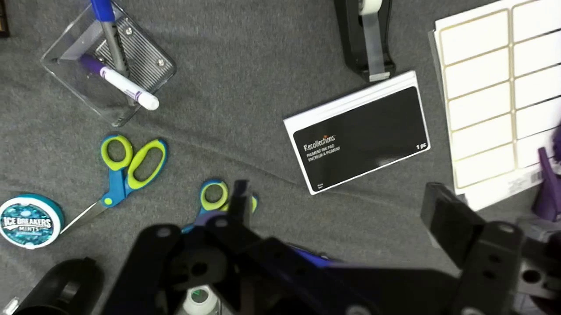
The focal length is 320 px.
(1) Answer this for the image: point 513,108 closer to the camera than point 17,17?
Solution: no
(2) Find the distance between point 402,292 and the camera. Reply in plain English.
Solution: It's about 8.6 cm away.
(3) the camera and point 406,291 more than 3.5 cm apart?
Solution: yes
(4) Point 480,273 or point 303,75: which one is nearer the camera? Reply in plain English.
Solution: Point 480,273 is closest.
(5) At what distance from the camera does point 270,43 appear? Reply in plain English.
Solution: 42.2 cm.
